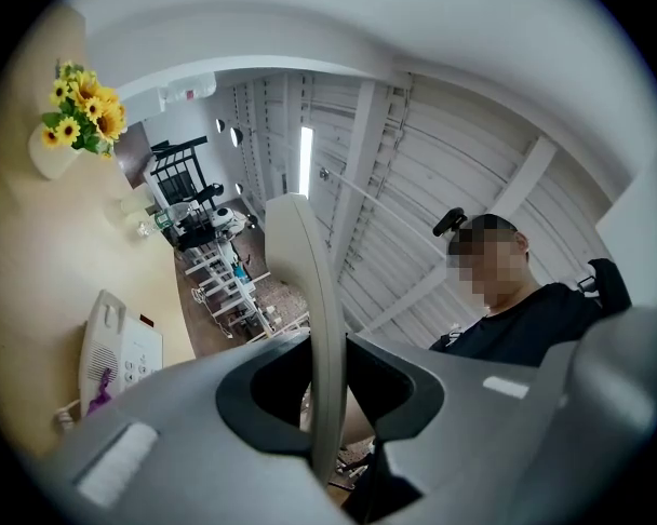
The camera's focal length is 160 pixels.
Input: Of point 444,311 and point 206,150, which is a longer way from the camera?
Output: point 206,150
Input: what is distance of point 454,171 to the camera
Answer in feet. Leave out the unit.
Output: 4.4
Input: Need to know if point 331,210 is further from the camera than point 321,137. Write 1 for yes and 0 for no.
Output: 1
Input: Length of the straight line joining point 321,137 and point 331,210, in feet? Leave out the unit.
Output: 4.9
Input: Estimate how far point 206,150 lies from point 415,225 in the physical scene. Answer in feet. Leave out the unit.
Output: 20.9
